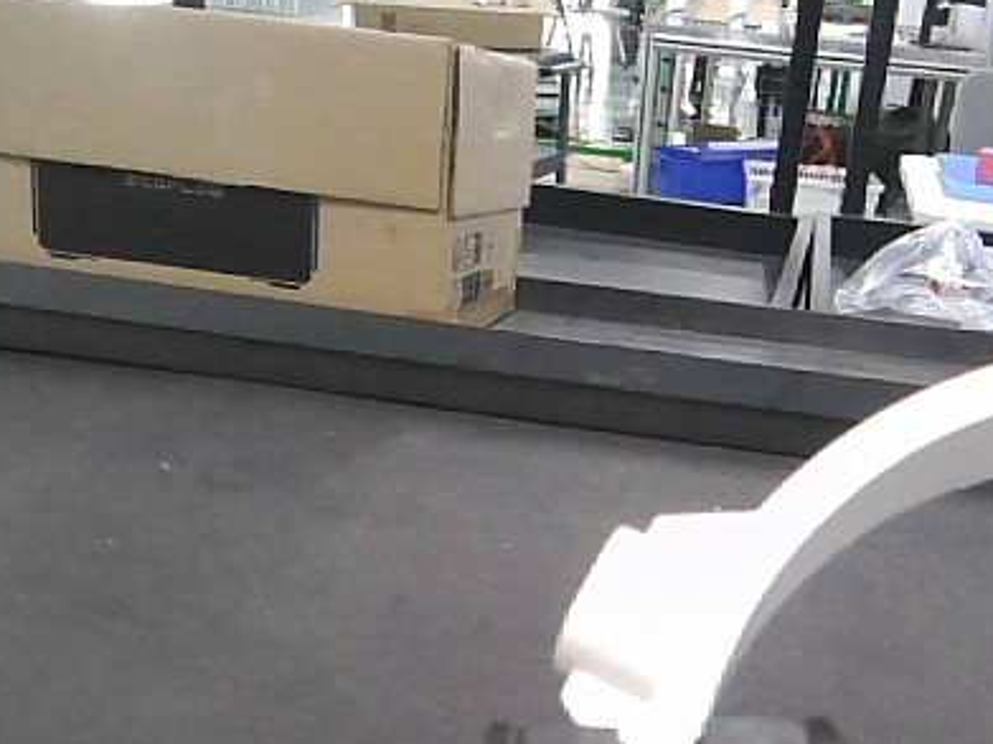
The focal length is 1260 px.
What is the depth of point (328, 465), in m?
0.93
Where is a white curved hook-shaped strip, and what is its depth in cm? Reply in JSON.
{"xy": [679, 595], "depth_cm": 14.9}
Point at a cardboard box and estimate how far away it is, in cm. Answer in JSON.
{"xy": [148, 143], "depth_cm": 102.2}
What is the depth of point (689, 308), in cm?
122.9
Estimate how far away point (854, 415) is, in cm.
99.0
